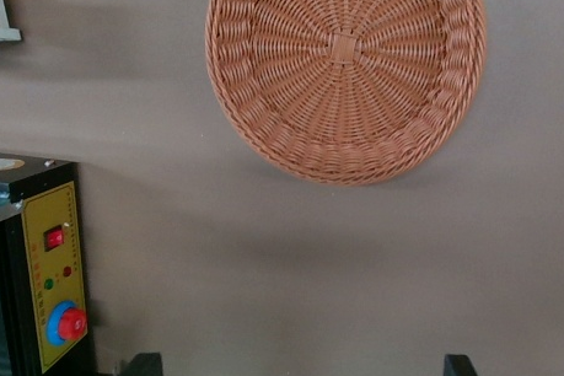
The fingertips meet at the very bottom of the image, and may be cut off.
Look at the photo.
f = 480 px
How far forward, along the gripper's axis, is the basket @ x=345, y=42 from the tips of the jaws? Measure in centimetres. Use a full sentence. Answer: The approach-axis offset between the TCP and the basket @ x=345, y=42 is 40.8cm.
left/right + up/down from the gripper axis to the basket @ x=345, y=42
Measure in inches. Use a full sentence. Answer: The sideways and vertical offset from the gripper's axis to the basket @ x=345, y=42 is 0.7in right and 6.9in up.
